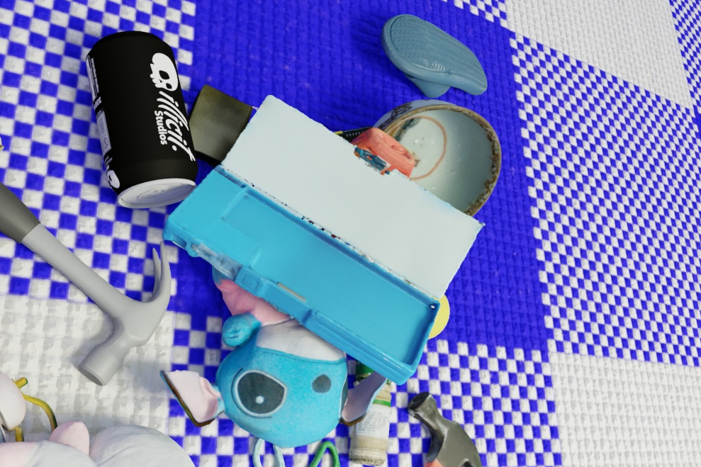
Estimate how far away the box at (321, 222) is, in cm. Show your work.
Edges: (175, 208), (421, 358)
Physical size ≈ 26.4 cm
Size in the image = √((421 - 175)² + (358 - 208)²) = 288 px
Focal length ≈ 650 px
Depth = focal length · physical size / size in the image = 650 · 26.4 / 288 = 59.6 cm
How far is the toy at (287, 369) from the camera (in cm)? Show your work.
Edges: (213, 275), (385, 383)
Physical size ≈ 18.5 cm
Size in the image = √((385 - 213)² + (383 - 275)²) = 203 px
Depth = focal length · physical size / size in the image = 650 · 18.5 / 203 = 59.2 cm
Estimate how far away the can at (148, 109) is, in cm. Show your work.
Edges: (125, 31), (162, 206)
Physical size ≈ 16.4 cm
Size in the image = √((162 - 125)² + (206 - 31)²) = 179 px
Depth = focal length · physical size / size in the image = 650 · 16.4 / 179 = 59.6 cm
